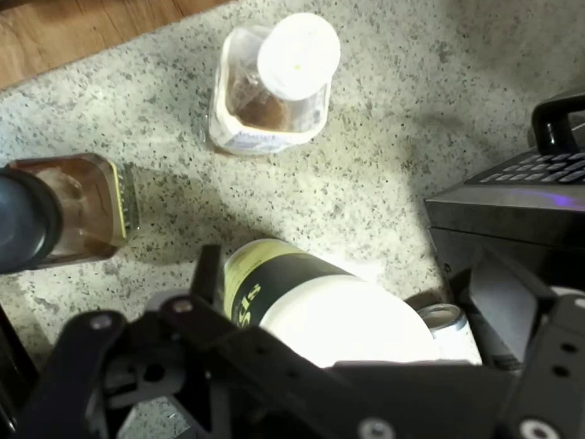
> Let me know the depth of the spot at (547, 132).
39.5cm
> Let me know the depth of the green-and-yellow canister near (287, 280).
24.1cm
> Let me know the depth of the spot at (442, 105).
44.1cm
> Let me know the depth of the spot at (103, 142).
36.7cm
